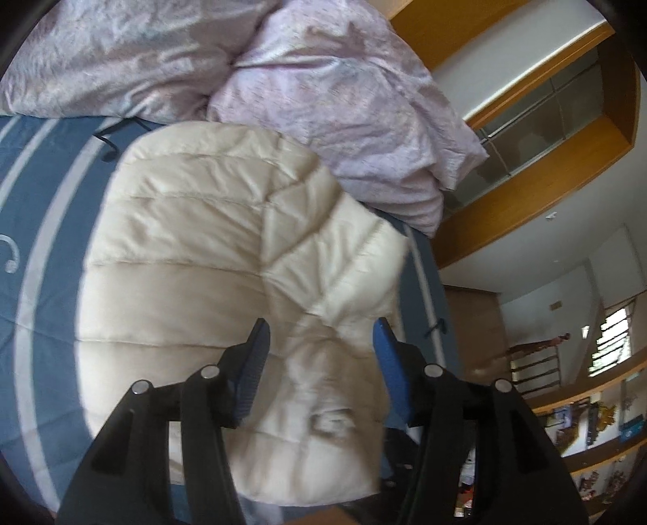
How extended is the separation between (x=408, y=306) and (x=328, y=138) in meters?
0.336

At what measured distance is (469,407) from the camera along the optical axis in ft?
0.188

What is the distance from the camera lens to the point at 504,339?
7.013ft

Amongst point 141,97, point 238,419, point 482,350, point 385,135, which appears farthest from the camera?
point 482,350

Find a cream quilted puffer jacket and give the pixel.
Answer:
(194, 258)

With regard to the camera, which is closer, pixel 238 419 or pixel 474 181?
pixel 238 419

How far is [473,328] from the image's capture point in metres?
1.776

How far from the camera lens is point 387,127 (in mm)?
345

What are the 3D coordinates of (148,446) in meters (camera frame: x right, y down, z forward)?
(-0.045, 0.047, 0.039)

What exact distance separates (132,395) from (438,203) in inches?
24.55

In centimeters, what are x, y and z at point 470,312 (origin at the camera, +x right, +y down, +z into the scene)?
(127.8, 40.1, 182.1)

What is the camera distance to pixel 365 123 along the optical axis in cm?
33.7

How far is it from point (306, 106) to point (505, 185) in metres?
1.461

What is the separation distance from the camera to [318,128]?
1.115ft

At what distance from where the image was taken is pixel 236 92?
29.8 centimetres

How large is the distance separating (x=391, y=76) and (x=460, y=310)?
1877 mm

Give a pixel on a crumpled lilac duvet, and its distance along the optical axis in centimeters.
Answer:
(323, 93), 29.8 centimeters

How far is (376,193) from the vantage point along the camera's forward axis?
0.464 metres

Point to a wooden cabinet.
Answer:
[525, 173]

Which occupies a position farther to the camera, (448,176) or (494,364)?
(494,364)
